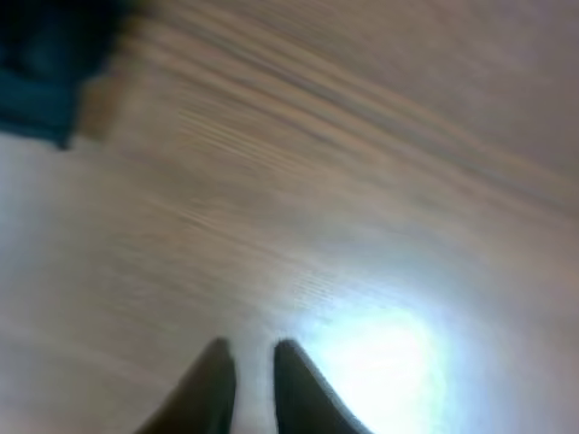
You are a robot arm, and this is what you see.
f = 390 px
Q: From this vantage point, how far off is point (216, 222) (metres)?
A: Roughly 0.21 m.
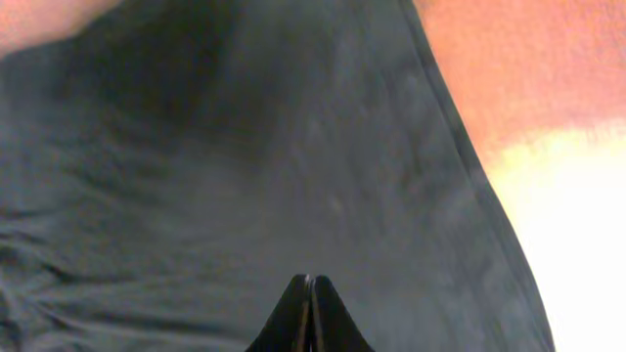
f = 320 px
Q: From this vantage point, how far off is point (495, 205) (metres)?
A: Roughly 0.20 m.
